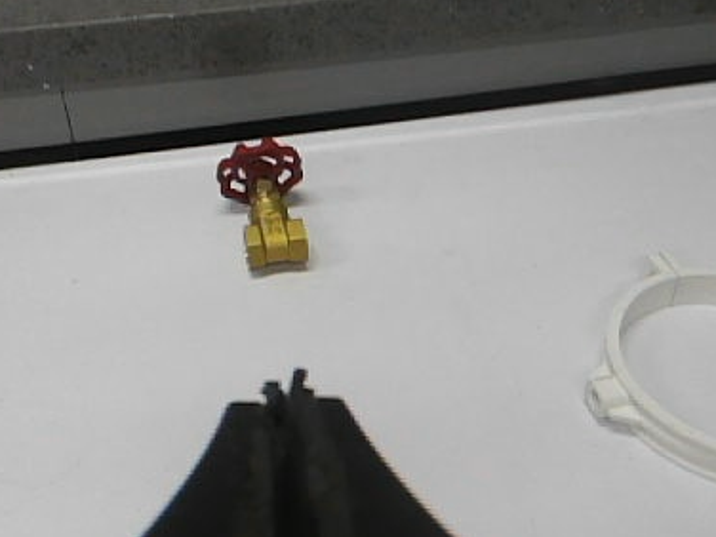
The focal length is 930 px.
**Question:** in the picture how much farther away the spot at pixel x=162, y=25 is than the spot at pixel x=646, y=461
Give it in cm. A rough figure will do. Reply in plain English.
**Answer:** 11 cm.

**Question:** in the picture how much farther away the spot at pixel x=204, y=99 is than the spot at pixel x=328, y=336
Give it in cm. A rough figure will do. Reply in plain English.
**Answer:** 11 cm.

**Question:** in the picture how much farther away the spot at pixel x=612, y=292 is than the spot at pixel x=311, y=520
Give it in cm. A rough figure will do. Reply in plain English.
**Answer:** 42 cm.

